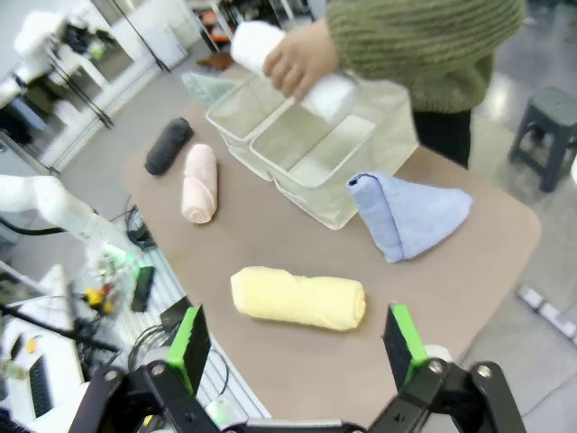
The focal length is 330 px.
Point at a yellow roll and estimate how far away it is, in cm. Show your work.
Position in the image: (269, 293)
Edge pixels: (293, 321), (300, 276)
Apparent size = √((300 - 293)² + (321 - 276)²) = 46 px
Actual size ≈ 7.6 cm
Depth = focal length · actual size / apparent size = 330 · 7.6 / 46 = 54.5 cm
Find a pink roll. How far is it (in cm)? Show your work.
Position in the image: (199, 185)
Edge pixels: (183, 183), (217, 184)
Apparent size = √((217 - 183)² + (184 - 183)²) = 34 px
Actual size ≈ 8.5 cm
Depth = focal length · actual size / apparent size = 330 · 8.5 / 34 = 82.5 cm
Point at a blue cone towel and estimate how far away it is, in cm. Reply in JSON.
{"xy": [407, 216], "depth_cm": 48.3}
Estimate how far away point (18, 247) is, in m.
3.345
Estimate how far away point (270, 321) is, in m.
0.594
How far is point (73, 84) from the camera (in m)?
3.324
